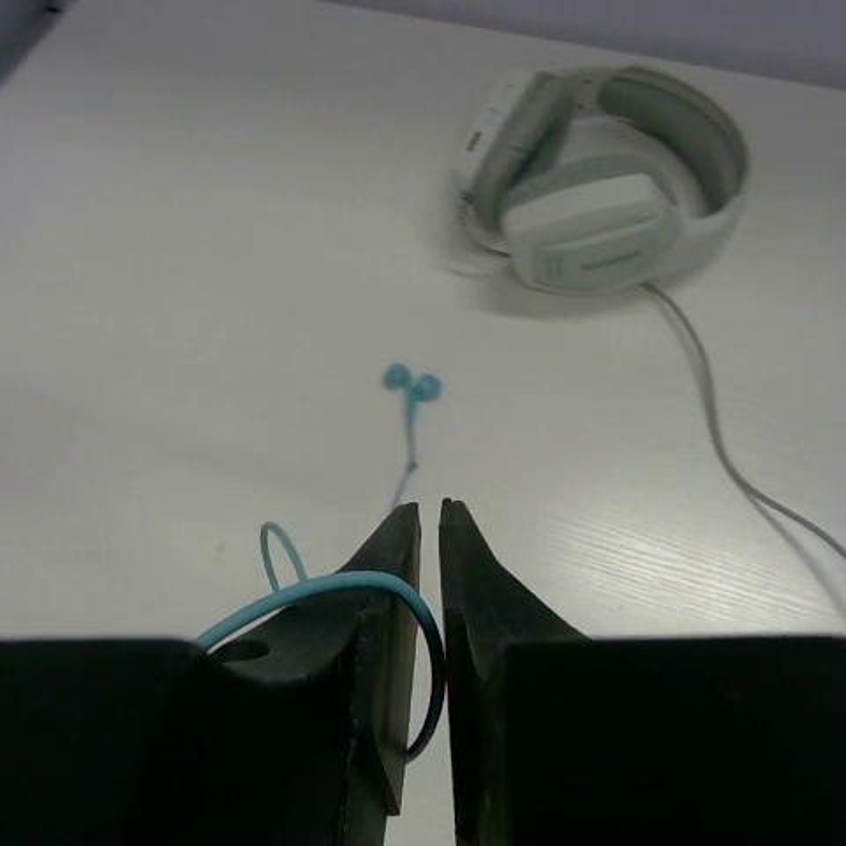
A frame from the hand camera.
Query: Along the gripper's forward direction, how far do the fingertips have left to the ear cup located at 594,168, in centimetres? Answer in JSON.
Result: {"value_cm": 31.2}
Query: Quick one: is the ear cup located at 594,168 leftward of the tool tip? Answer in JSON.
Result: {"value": false}
